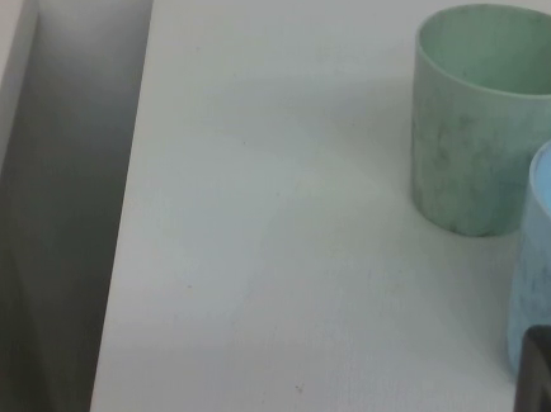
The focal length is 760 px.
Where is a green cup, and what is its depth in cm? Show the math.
Location: (505, 75)
Edge pixels: (498, 233), (513, 7)
Apparent size = sqrt((513 - 498)^2 + (233 - 7)^2) = 226 px
Real size: about 10.8 cm
Distance = focal length * real size / apparent size = 760 * 10.8 / 226 = 36.3 cm
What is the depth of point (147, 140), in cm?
42.9
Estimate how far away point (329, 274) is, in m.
0.349
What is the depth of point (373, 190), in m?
0.400
